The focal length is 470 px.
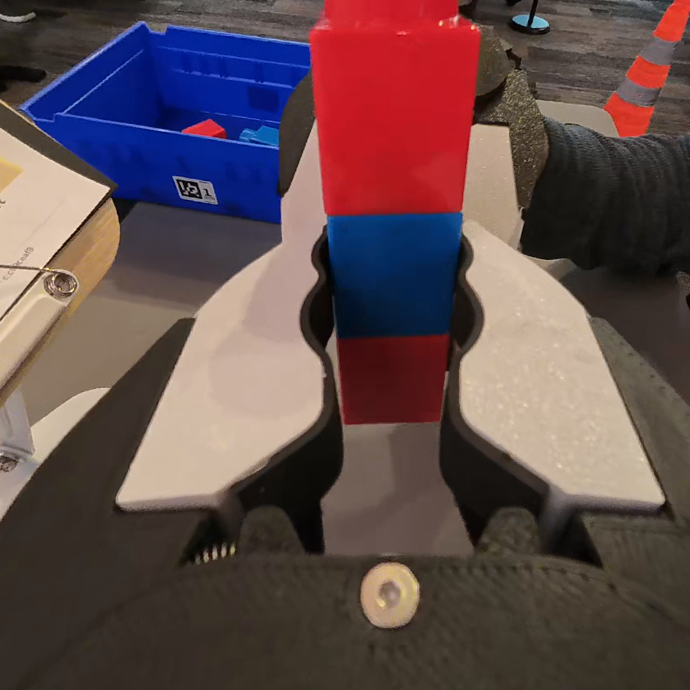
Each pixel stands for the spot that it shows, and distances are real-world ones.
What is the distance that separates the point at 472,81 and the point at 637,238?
1.214 feet

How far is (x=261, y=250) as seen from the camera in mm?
467

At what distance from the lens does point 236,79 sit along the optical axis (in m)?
0.555

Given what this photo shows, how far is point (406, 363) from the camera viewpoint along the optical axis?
0.435ft

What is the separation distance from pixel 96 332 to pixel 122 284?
2.07 inches

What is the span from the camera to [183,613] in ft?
0.179

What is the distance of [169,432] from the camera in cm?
7.6

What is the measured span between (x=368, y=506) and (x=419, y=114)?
29.2 cm

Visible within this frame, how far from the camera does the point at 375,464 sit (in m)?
0.351

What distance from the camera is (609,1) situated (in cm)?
279.4

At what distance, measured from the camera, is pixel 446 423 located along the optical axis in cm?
7.8

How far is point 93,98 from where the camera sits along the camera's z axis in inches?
19.34

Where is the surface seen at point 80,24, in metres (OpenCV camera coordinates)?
(-1.372, -1.681, 2.364)

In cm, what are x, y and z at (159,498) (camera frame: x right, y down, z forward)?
(-2.4, 1.9, 6.9)

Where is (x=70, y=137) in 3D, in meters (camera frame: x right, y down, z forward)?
(-0.253, -0.196, 0.441)
